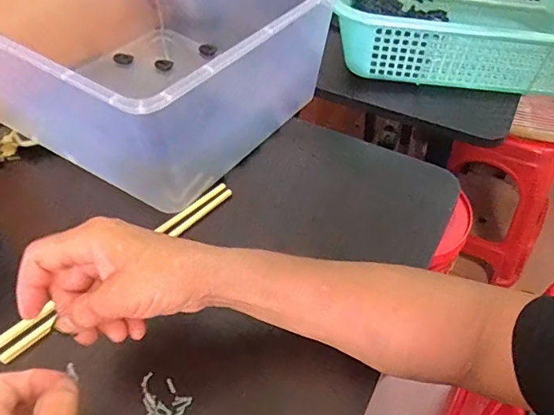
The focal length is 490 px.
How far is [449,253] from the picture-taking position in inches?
37.13

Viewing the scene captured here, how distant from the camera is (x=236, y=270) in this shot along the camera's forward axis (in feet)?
1.09

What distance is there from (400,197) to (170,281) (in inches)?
10.22

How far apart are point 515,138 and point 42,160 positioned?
0.87 metres

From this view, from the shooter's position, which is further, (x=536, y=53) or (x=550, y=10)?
(x=550, y=10)

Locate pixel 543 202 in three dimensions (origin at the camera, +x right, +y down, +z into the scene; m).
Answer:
(0.661, -0.013, 1.115)

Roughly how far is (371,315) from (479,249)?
38.58 inches

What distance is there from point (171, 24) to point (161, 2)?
29 millimetres

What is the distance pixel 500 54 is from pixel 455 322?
1.181ft

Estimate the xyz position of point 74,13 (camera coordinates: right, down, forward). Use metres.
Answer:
(-0.249, -0.246, 0.690)

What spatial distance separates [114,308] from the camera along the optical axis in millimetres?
321

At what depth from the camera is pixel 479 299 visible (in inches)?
13.22

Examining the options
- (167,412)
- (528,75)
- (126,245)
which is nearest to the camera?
(126,245)

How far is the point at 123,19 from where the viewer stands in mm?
707

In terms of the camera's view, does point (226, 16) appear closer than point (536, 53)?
No

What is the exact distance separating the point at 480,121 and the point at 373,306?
1.119ft

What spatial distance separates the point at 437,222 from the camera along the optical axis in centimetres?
48.2

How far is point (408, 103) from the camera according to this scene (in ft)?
1.90

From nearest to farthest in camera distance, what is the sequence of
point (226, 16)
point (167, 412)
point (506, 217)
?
point (167, 412) → point (226, 16) → point (506, 217)

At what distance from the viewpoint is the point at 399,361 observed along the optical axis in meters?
0.34

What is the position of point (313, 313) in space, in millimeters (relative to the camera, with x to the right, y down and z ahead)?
(27, 75, 340)

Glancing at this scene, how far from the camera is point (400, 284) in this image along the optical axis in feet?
1.13

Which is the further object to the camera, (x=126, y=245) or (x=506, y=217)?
(x=506, y=217)
